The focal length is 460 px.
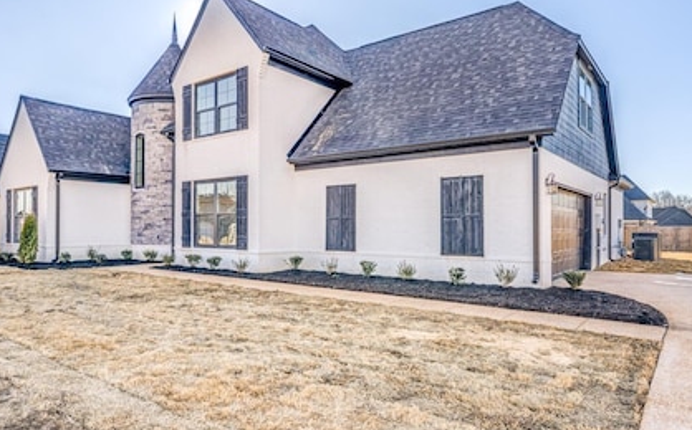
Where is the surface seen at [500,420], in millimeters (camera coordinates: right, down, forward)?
(1178, 1578, 3760)

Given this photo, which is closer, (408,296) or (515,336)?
(515,336)

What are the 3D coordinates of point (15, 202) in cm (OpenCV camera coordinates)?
(-1372, -53, 1829)

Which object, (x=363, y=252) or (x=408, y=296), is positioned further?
(x=363, y=252)

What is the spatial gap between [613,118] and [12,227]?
936 inches

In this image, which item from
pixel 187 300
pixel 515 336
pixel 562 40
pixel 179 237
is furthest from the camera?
pixel 179 237

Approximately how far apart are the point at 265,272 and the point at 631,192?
39.2 meters

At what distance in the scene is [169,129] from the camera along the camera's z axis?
52.9 feet

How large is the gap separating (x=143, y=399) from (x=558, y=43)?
12.3m

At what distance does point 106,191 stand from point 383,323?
15.0 meters

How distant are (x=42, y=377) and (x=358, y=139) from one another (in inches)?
383

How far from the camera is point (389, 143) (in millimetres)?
12056

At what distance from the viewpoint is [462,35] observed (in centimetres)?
1432

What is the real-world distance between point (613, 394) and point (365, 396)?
88.5 inches

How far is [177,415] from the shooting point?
3.64m

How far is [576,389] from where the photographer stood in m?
4.53

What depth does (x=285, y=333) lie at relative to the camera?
653cm

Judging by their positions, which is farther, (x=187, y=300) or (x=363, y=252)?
(x=363, y=252)

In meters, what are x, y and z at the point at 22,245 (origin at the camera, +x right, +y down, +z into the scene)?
(-11.58, 1.08, 15.85)

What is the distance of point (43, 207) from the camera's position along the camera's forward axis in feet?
55.0

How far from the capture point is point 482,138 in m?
10.6

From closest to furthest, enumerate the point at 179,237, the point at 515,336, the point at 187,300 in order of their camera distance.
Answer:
the point at 515,336
the point at 187,300
the point at 179,237

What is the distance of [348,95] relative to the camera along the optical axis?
49.7 feet
